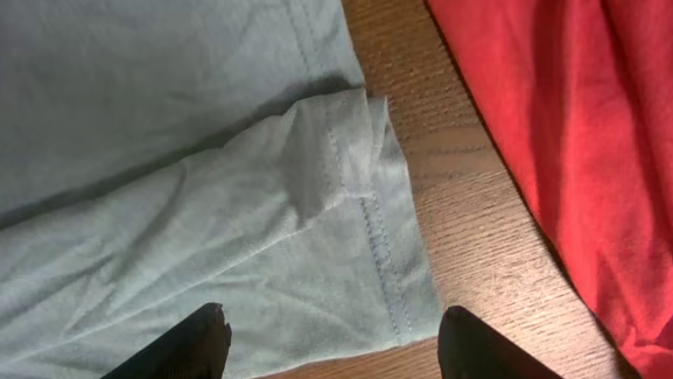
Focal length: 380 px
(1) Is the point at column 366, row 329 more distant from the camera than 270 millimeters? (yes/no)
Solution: no
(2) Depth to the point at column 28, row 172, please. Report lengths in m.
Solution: Looks like 0.151 meters.
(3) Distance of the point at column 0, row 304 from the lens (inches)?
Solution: 6.3 inches.
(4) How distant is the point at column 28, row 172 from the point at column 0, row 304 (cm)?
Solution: It's about 6.1 centimeters.
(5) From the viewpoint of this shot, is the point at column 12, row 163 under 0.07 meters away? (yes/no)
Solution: no
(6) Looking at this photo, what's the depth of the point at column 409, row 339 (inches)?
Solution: Looks like 6.9 inches.
